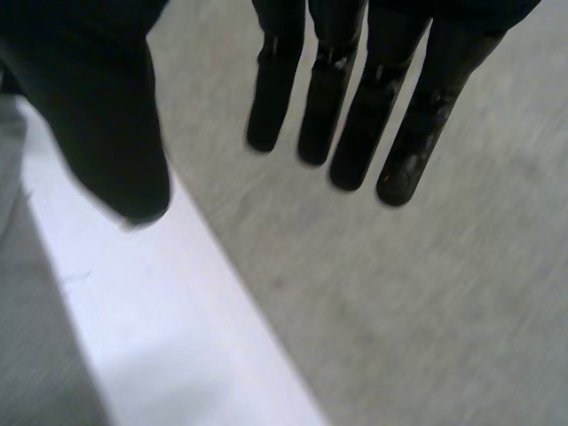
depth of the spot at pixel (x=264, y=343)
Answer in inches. About 27 in from the camera.
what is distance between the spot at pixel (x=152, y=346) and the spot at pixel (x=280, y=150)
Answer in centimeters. About 47 cm.
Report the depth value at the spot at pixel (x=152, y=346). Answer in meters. The depth is 0.46 m.
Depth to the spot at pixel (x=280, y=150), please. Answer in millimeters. Approximately 762 mm.
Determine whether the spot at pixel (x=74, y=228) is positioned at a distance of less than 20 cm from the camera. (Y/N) N
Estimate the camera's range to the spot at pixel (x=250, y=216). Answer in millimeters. Roughly 775 mm from the viewpoint.
